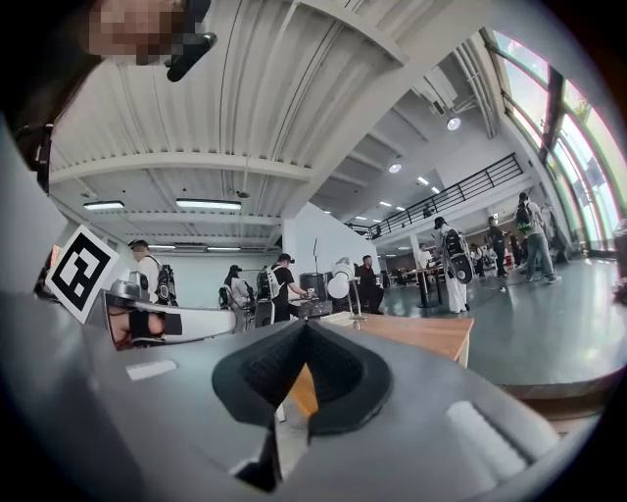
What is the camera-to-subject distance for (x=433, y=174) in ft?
16.635

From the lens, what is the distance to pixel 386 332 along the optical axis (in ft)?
2.644

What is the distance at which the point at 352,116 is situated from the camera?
1326mm

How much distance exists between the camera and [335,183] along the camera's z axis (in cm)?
717.7

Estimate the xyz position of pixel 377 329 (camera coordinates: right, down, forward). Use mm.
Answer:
(455, 564, 891)

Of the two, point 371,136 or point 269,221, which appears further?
point 371,136

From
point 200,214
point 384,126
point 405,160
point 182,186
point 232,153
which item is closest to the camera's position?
point 232,153

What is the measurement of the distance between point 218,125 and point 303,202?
1924 millimetres

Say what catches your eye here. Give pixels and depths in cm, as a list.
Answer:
- table (420, 333): 66.1 cm
- lamp (342, 286): 34.0 cm

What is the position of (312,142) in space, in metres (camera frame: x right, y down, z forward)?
(0.011, -1.443, 1.789)

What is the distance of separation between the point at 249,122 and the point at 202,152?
2.739 ft

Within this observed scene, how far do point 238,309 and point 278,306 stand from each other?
4.489 feet

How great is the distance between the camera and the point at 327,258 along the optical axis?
14.090 ft

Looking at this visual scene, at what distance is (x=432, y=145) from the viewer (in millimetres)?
4376

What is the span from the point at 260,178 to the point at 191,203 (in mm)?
1304

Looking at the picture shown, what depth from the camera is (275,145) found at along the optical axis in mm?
1766

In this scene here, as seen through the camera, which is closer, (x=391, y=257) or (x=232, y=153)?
(x=232, y=153)

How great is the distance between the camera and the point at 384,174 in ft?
21.942
